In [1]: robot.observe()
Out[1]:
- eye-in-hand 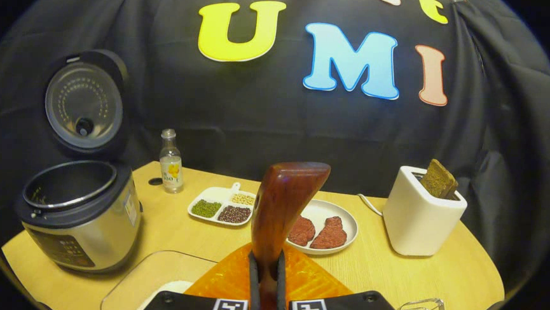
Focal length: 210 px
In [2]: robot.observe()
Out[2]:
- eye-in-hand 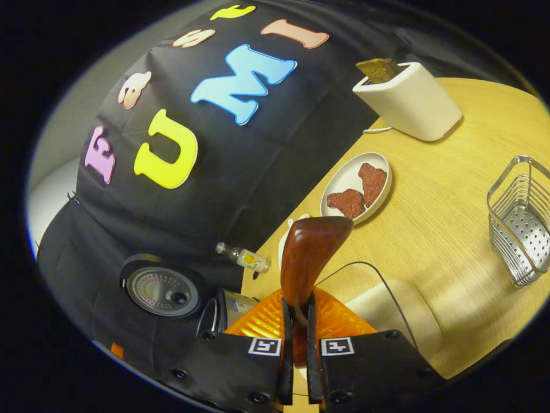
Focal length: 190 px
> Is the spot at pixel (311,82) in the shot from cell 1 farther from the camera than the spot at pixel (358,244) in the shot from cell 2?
yes
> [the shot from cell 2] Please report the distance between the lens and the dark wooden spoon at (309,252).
85 millimeters
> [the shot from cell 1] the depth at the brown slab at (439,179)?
327 millimeters
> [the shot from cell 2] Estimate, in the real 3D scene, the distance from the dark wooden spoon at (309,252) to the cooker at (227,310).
314 millimeters
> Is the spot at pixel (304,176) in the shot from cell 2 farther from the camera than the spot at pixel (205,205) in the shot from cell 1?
yes
